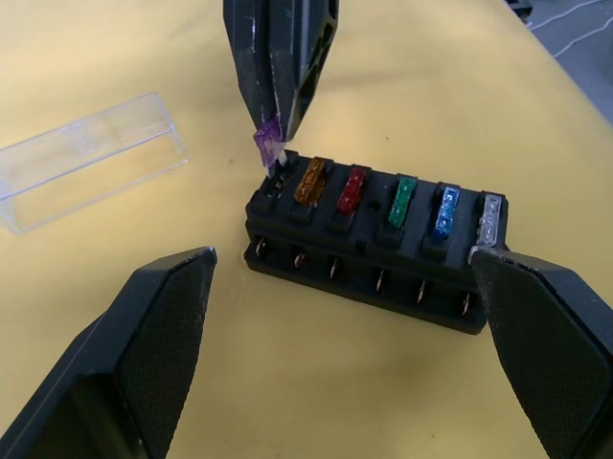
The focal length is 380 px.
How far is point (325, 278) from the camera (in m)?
0.147
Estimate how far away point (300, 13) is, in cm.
10.9
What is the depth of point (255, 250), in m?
0.155
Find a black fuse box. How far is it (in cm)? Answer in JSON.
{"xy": [400, 270], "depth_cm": 13.0}
